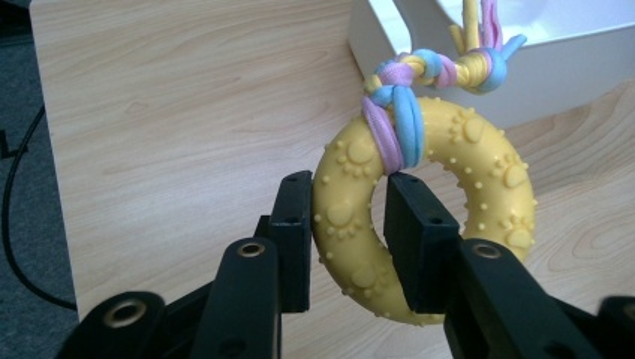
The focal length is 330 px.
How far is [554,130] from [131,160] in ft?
1.391

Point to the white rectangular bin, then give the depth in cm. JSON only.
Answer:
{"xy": [539, 68], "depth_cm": 23.0}

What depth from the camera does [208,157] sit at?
0.297 metres

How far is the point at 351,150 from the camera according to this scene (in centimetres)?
8.2

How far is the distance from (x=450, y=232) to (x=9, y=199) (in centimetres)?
119.0

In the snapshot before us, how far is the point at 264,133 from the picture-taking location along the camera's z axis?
1.020ft

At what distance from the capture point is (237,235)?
0.274 m

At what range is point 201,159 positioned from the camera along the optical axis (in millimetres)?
296

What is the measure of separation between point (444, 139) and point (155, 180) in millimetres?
267

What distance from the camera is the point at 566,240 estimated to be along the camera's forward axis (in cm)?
30.0

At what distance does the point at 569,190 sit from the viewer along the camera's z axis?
0.319 meters

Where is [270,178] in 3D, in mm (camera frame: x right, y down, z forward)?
(-43, -1, 295)

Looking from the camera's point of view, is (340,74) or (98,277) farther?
(340,74)

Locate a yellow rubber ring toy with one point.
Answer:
(343,216)

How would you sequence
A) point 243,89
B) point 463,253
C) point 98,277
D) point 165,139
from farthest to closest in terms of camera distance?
point 243,89, point 165,139, point 98,277, point 463,253

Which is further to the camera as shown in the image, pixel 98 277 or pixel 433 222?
pixel 98 277

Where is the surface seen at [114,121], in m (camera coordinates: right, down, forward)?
(-0.190, -0.054, 0.301)

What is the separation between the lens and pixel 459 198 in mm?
304

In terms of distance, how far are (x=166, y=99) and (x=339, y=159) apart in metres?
0.287
